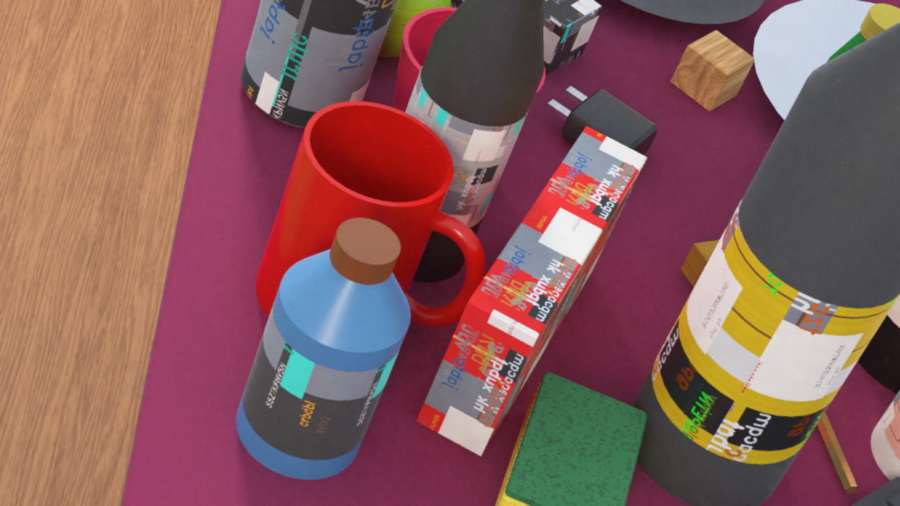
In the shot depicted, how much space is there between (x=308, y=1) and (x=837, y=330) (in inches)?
13.70

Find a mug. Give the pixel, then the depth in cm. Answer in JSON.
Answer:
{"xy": [377, 170], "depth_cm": 102.4}

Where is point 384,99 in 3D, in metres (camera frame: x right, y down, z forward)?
(-0.039, -0.093, 1.178)

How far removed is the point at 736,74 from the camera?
1262mm

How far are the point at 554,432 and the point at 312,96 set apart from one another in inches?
10.24

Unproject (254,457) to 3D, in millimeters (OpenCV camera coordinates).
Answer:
(-94, 99, 944)

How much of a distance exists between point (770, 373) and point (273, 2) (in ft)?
1.162

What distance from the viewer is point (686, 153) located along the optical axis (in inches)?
48.42

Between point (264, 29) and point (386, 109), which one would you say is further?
point (264, 29)

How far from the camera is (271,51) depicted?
110.3cm

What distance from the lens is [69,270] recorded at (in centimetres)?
221.6

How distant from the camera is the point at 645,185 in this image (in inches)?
46.99

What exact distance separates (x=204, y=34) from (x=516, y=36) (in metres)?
1.682

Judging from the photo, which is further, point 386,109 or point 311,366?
point 386,109

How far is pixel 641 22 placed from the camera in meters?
1.323

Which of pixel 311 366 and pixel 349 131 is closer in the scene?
pixel 311 366

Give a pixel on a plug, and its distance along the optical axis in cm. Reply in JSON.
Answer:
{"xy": [605, 119], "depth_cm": 118.6}

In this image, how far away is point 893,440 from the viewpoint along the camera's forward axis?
1061 mm

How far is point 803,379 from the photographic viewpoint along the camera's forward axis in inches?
37.15
